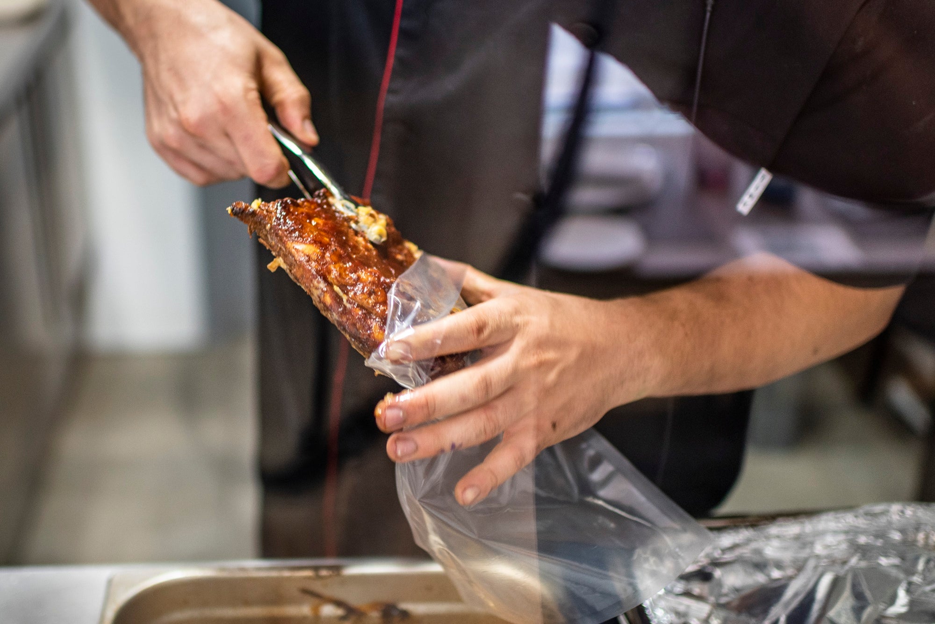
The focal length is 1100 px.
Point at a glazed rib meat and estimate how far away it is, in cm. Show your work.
Position in the image: (339, 263)
Edges: (257, 200), (461, 366)
Span in the image = sqrt((461 - 257)**2 + (366 - 200)**2) = 263 px
Actual span ~ 16.4 cm
Depth = focal length * actual span / span in the image = 1100 * 16.4 / 263 = 68.6 cm
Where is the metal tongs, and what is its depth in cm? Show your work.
Position in the image: (312, 172)
Edges: (268, 124), (355, 218)
Span in the image = sqrt((355 - 268)**2 + (218 - 124)**2) = 128 px
Actual span ~ 8.8 cm
Depth = focal length * actual span / span in the image = 1100 * 8.8 / 128 = 75.6 cm
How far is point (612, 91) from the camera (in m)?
0.773
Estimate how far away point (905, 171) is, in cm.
72.0
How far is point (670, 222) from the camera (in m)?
0.815
